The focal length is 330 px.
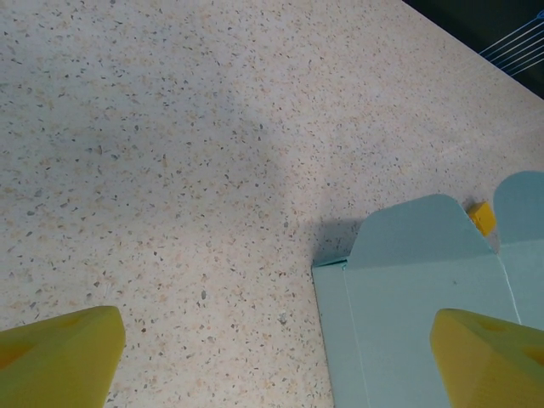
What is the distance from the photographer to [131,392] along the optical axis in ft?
0.603

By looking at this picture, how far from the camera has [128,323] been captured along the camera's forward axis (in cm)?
19.2

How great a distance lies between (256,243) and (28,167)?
0.149 metres

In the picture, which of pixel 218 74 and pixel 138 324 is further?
pixel 218 74

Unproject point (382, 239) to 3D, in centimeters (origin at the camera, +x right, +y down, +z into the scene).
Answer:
(7.0, 2.3, 20.9)

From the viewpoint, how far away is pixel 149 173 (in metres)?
0.219

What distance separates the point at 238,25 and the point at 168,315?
0.245m

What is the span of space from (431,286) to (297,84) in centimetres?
21.4

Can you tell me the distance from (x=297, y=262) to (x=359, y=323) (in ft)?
0.215

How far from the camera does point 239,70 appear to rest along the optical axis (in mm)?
278

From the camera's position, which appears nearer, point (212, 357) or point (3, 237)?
point (3, 237)

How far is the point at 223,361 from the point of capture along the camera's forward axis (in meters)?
0.214

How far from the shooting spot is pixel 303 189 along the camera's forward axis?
28.3cm

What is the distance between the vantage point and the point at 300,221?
273mm

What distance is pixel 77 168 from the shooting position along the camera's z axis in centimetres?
19.7

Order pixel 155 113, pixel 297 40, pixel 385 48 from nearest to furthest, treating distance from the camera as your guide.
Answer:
pixel 155 113 → pixel 297 40 → pixel 385 48

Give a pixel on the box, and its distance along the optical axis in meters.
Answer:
(425, 298), 0.180 meters

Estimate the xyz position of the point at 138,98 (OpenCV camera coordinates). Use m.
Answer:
(-0.092, -0.073, 0.227)
